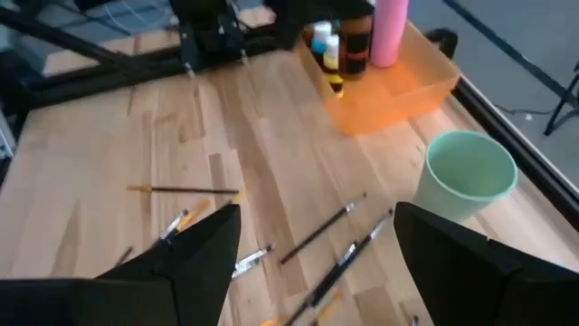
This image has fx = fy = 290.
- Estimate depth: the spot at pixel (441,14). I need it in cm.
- The spot at pixel (441,14) lies at roughly 213.7 cm from the camera.
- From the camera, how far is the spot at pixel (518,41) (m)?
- From where the picture was taken, the spot at pixel (518,41) is about 1.879 m away.
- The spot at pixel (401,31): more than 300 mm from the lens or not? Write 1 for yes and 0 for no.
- 1
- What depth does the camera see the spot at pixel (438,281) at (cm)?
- The spot at pixel (438,281) sits 8.0 cm from the camera.
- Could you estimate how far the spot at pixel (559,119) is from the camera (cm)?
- The camera sees the spot at pixel (559,119) at a depth of 145.0 cm.
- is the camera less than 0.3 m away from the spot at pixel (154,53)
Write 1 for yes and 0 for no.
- 0
